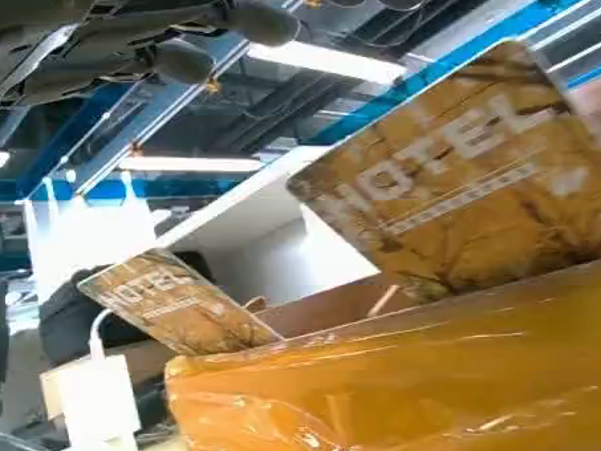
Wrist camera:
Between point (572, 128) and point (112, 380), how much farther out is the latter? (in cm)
approximately 33.7 centimeters
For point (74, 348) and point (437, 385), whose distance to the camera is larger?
point (74, 348)
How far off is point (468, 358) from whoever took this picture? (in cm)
approximately 11.9 centimeters
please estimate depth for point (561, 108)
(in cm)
approximately 8.7 centimeters
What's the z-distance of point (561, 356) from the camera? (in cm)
approximately 10.5 centimeters
